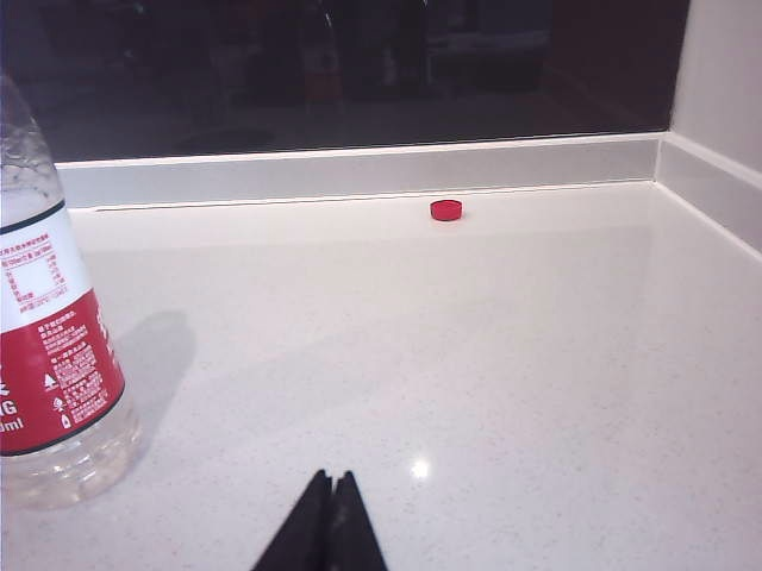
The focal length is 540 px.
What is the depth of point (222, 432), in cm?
28.2
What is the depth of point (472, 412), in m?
0.285
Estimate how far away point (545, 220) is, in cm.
53.9
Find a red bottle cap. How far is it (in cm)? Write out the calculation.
Pixel: (447, 211)
Edges: (430, 211), (462, 211)
Span in pixels = 462 - 430 = 32 px
True span ~ 3.3 cm
Depth = focal length * true span / span in pixels = 540 * 3.3 / 32 = 55.7 cm
